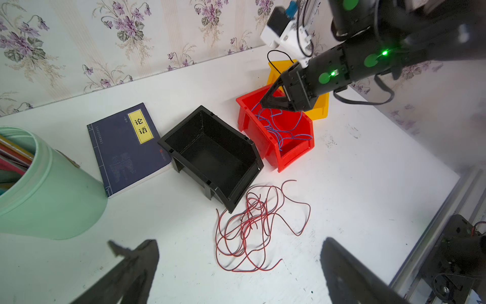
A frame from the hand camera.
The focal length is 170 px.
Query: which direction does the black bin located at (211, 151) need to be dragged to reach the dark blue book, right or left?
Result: left
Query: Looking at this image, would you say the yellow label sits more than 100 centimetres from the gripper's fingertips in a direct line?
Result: nope
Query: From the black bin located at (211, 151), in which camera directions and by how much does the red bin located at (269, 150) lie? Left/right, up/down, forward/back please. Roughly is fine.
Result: right 13 centimetres / up 0 centimetres / back 3 centimetres
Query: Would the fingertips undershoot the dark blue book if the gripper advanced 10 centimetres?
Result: yep
